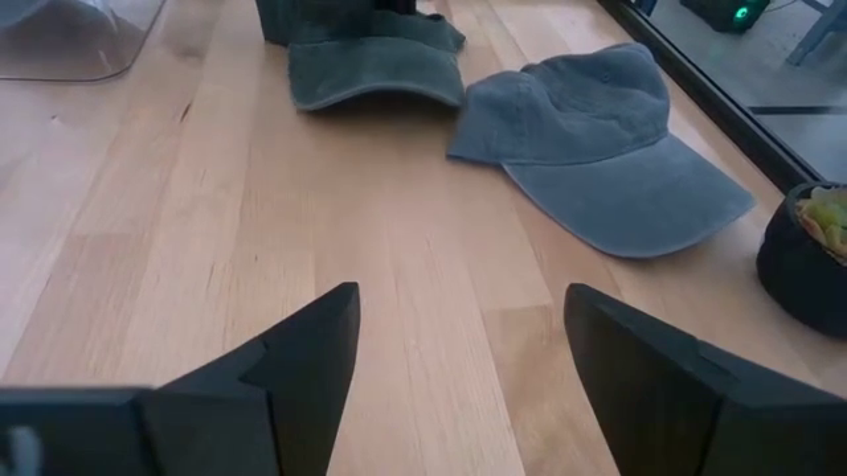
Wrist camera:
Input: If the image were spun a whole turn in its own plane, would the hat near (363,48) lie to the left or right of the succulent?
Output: Left.
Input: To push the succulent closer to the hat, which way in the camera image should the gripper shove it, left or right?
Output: Left.
